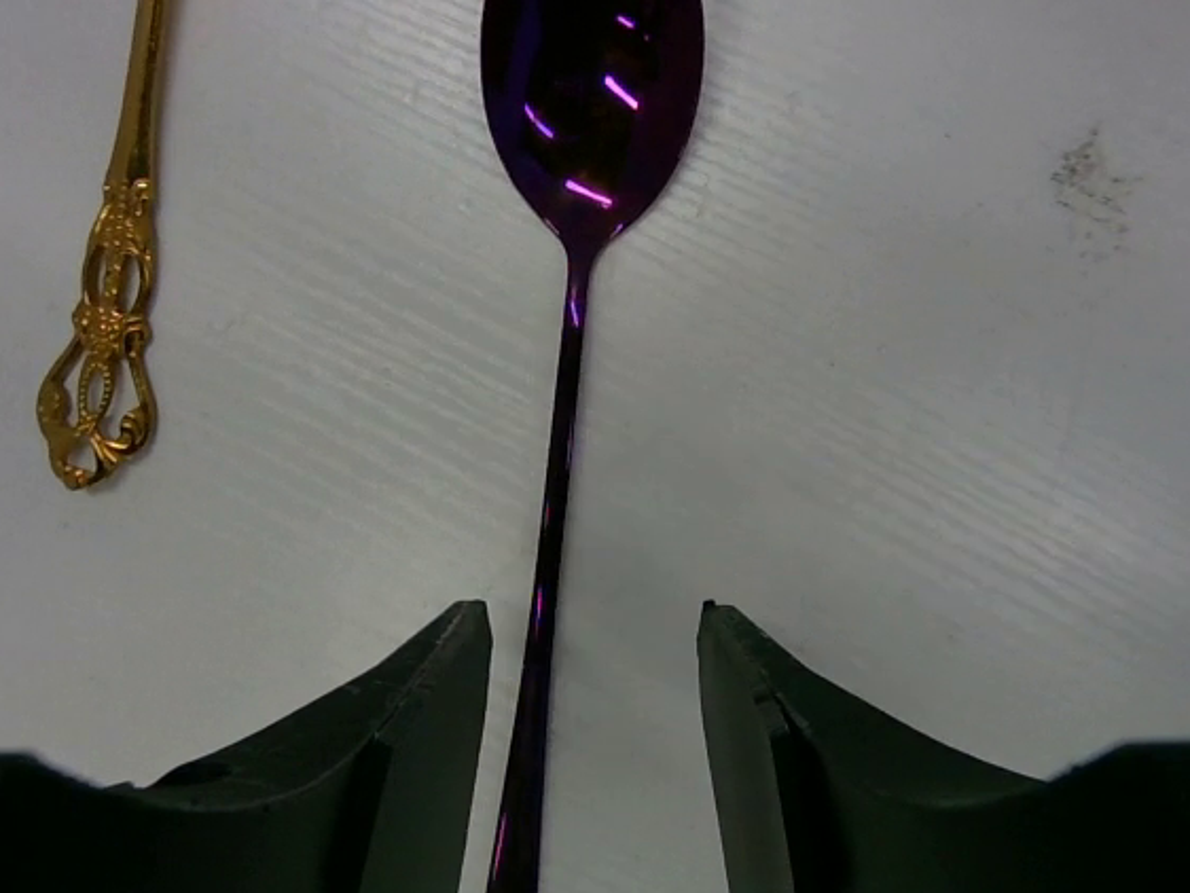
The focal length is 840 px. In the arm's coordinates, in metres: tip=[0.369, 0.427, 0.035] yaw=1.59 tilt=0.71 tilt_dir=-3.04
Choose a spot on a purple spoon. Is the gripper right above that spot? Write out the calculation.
Purple spoon: pixel (568, 381)
Spot straight below the gripper: (600, 586)
Gap right in the image ≈ -0.006 m
Gap up in the image ≈ 0.042 m
Image right, in the arm's axes = (cos(yaw), sin(yaw)) = (cos(1.59), sin(1.59)) = (-0.019, 1.000)
Image up, in the arm's axes = (-sin(yaw), cos(yaw)) = (-1.000, -0.019)
Move = gap right · image right + gap up · image up = -0.006 · (-0.019, 1.000) + 0.042 · (-1.000, -0.019) = (-0.042, -0.007) m
Goal = tip + move = (0.369, 0.427) + (-0.042, -0.007) = (0.327, 0.420) m
Distance to move = √((-0.042)² + (-0.007)²) = 0.043 m
Lined up (within 0.02 m)? 0.043 ≥ 0.02, so no
